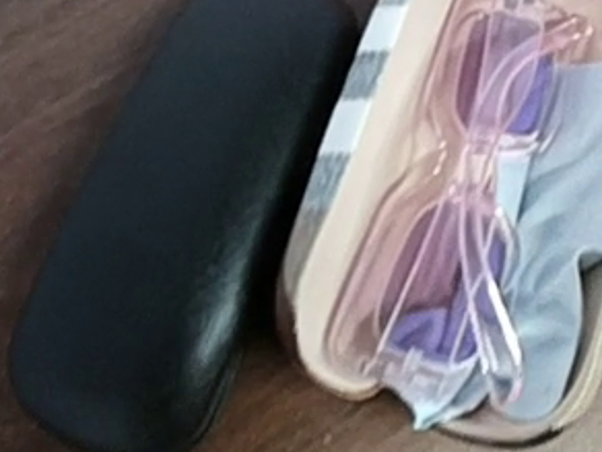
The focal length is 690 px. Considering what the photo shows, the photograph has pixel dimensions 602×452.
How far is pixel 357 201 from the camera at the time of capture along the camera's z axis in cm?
17.7

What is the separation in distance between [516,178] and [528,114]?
0.074 feet

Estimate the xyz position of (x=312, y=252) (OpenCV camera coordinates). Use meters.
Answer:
(0.003, 0.006, 0.166)

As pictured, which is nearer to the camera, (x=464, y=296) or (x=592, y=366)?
(x=592, y=366)

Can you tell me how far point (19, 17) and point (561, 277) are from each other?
208 millimetres

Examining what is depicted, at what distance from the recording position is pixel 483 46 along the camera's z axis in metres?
0.220

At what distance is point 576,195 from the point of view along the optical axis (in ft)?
0.651

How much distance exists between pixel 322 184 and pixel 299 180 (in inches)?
1.09

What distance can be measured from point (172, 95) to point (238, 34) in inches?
1.16

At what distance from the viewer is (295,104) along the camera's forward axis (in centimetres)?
19.9

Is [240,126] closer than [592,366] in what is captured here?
No

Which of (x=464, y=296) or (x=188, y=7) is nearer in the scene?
(x=464, y=296)

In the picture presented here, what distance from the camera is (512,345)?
0.590 ft

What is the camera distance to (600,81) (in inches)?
8.20

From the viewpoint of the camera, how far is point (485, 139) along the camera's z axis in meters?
0.212

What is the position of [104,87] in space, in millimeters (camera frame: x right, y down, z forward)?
(-69, -48, 232)

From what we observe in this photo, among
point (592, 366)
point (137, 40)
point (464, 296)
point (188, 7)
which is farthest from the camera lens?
point (137, 40)

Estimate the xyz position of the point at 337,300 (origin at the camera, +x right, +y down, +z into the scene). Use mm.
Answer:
(9, 19, 179)

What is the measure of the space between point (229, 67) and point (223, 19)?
0.061ft

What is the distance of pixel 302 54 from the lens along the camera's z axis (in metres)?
0.205

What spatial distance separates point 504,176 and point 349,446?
0.308ft

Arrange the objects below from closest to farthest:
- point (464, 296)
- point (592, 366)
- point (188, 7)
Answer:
point (592, 366), point (464, 296), point (188, 7)

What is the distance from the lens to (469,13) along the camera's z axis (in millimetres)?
220
